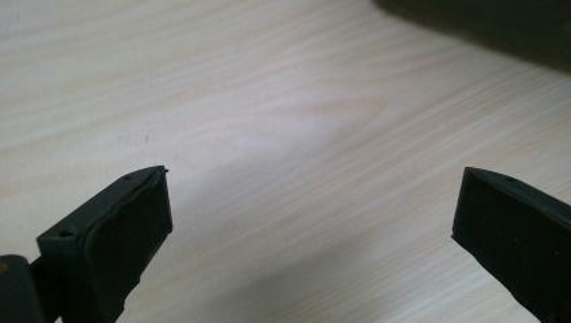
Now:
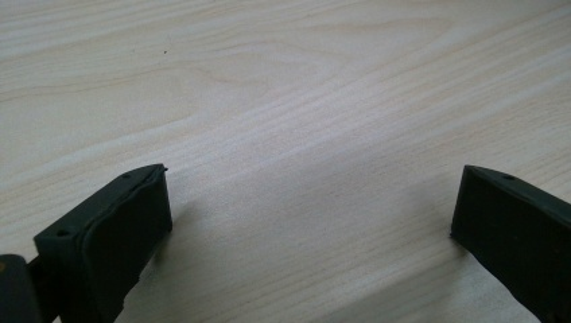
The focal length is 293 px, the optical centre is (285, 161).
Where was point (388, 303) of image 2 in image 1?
out of view
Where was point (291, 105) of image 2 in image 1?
[252, 188]
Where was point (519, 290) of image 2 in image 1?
on the gripper
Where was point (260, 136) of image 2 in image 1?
[228, 217]
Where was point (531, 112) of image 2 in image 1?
[438, 187]
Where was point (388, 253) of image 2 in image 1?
[322, 311]
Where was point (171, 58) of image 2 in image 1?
[152, 144]
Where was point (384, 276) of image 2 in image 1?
out of view
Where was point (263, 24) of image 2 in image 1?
[229, 108]
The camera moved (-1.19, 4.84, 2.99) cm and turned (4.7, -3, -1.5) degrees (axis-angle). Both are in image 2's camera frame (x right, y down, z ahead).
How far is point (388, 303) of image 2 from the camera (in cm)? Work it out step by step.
In image 1: out of view, so can't triangulate
Depth by eye ~ 8.7 cm
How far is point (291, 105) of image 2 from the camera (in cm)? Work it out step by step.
In image 1: (252, 188)
Lens distortion: small
With the camera's turn undone = (252, 188) rotated by (-4.7, 3, 1.5) degrees = (266, 212)
Shift in y = 212 - 105 = 107 px
Pixels from centre = 212 - 161 = 51 px
Depth = (focal length * move down - pixels from centre * move ahead) / shift = (293 * 4.84 - 51 * 2.99) / 107 = (1418.12 - 152.49) / 107 = 1265.63 / 107 = 11.8 cm
